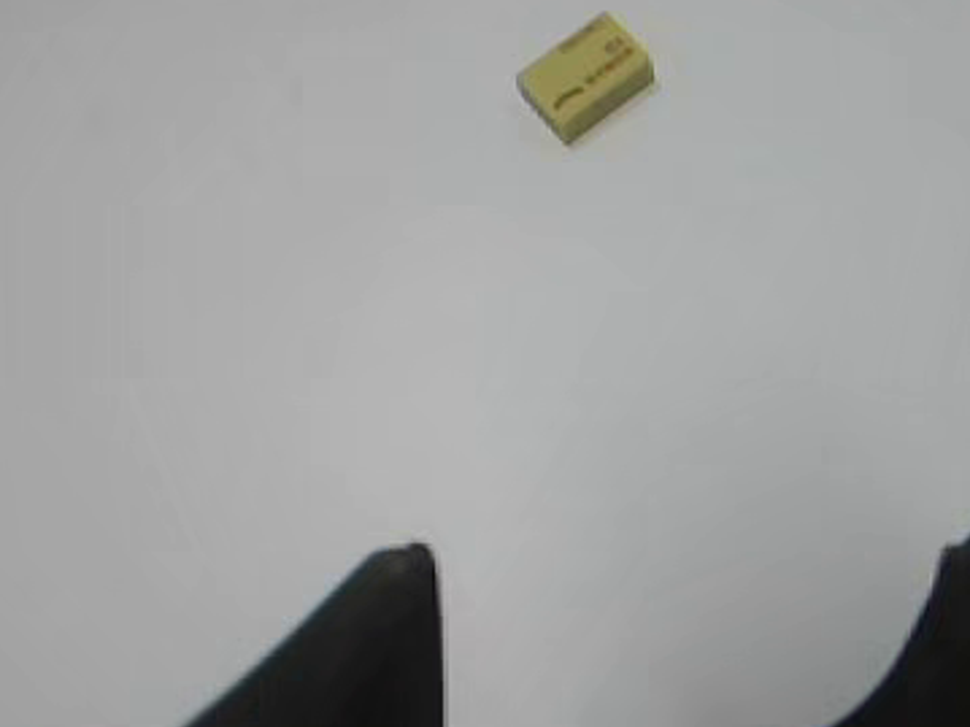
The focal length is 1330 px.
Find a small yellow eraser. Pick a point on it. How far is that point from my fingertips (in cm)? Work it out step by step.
Where the fingertips would meet: at (679, 678), depth ≈ 12.0 cm
Small yellow eraser: at (598, 66), depth ≈ 35.8 cm
Ahead = object depth − fingertip depth = 35.8 − 12.0 = 23.8 cm
Right of the fingertips ≈ -1.6 cm
Down from the fingertips ≈ -9.5 cm
Total distance = √(ahead² + right² + down²) = √(23.8² + (-1.6)² + (-9.5)²) = 25.7 cm
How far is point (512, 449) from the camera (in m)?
0.329
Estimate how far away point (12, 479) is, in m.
0.334
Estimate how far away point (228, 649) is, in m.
0.315
